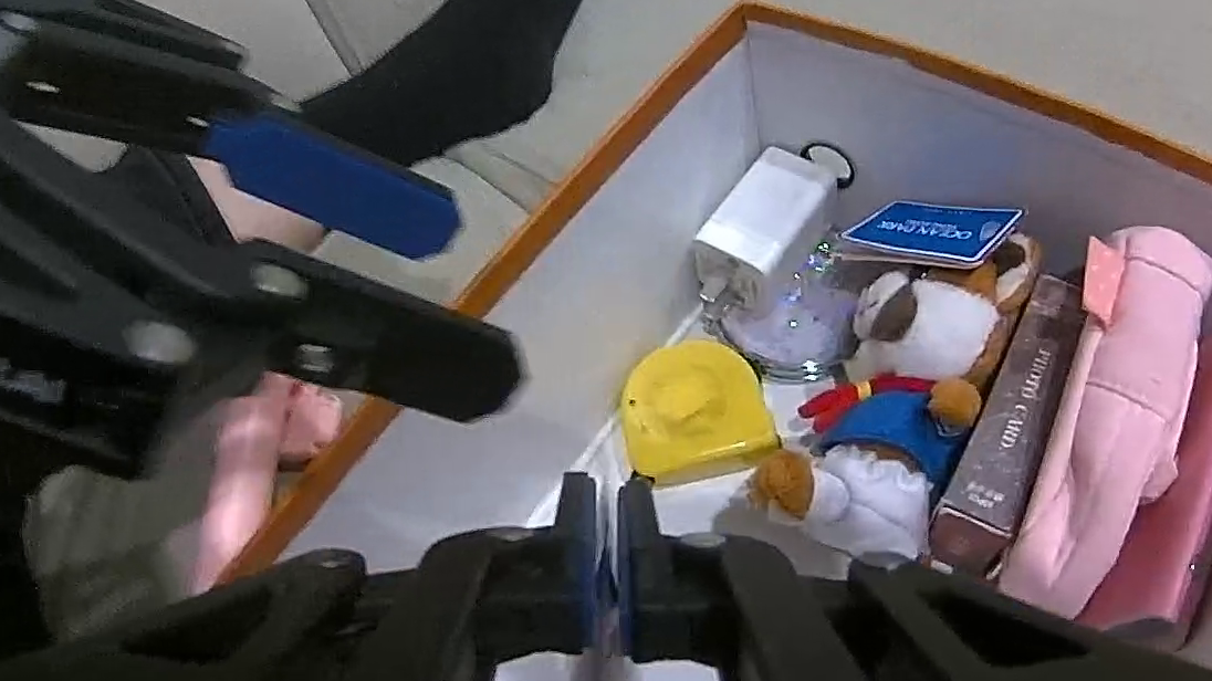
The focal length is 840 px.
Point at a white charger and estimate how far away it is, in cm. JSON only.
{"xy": [774, 217], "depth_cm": 30.4}
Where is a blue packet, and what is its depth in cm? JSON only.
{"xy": [909, 231], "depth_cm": 27.3}
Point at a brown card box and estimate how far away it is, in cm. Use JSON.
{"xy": [983, 505], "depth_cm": 22.3}
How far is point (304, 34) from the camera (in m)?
0.488
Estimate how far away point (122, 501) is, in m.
0.368
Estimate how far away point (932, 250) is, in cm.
25.9
